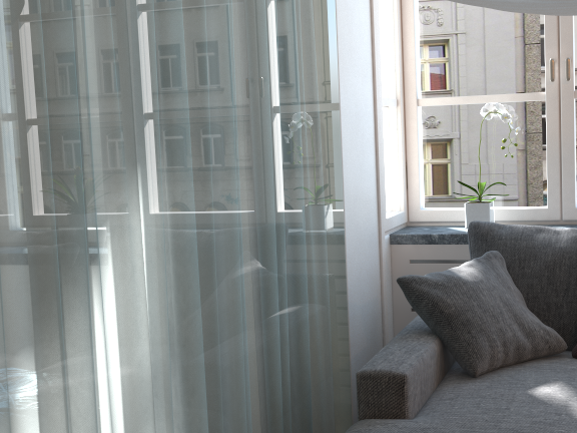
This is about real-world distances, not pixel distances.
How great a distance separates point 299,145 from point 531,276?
1.06 metres

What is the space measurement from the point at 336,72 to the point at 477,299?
3.02ft

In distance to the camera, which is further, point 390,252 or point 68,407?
point 390,252

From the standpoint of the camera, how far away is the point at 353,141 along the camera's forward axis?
326 centimetres

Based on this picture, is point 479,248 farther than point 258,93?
Yes

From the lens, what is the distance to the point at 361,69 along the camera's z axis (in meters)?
3.37

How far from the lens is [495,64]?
59317mm

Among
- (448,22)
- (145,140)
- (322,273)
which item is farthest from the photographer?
(448,22)

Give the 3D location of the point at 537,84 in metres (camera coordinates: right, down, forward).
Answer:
(16.52, -8.75, 57.90)

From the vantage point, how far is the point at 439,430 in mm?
2336

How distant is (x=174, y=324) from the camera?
6.50 feet

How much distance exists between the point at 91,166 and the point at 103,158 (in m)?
0.04

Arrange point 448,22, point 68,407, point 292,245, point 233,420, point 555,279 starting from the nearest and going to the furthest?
1. point 68,407
2. point 233,420
3. point 292,245
4. point 555,279
5. point 448,22

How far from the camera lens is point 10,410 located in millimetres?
1463

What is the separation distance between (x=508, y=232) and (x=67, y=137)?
210 centimetres

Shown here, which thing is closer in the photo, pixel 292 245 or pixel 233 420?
pixel 233 420

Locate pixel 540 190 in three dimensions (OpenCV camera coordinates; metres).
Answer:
(16.80, -1.71, 58.10)

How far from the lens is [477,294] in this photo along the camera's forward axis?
9.74 ft

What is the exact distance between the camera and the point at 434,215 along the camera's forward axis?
399cm

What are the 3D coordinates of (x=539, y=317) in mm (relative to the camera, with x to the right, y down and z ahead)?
(902, 362, 3127)

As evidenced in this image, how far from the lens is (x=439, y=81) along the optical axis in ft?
201

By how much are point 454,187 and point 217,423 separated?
60231 mm

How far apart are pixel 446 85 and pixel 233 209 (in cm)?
6059
